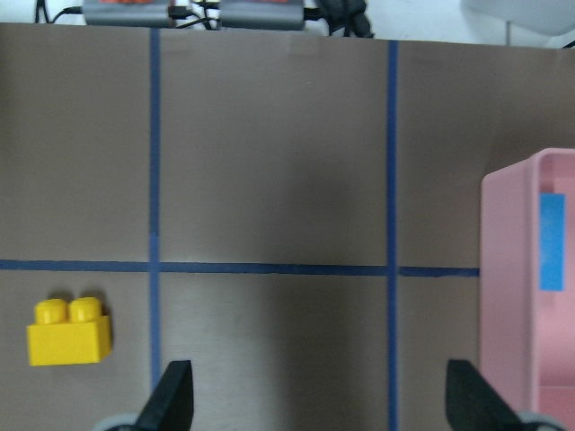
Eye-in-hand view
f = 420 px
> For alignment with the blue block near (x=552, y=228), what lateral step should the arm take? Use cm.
23.6 centimeters to the right
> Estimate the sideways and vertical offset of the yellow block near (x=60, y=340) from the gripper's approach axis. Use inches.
8.8 inches to the left, then 3.2 inches down
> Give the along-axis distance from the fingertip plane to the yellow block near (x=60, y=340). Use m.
0.211 meters
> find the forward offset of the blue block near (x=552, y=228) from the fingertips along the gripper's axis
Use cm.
24.2 centimeters
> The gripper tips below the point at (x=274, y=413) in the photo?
no
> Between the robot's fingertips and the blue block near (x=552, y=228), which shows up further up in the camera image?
the blue block near (x=552, y=228)
